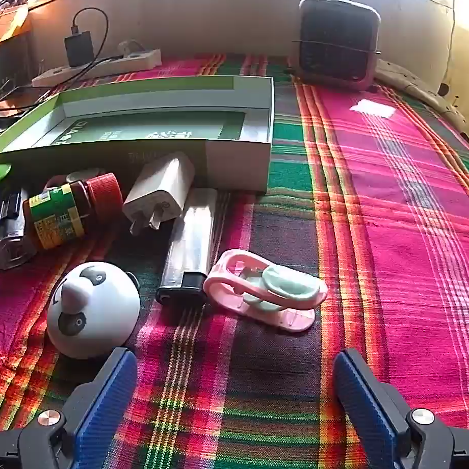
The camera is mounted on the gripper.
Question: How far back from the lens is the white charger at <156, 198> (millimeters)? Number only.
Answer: 156

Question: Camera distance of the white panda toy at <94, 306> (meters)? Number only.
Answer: 0.116

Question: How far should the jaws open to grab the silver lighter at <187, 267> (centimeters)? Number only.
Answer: 2.1

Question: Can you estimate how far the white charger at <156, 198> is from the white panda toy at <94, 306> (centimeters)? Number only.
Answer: 6.7

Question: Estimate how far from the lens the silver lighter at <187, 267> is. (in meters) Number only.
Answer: 0.141

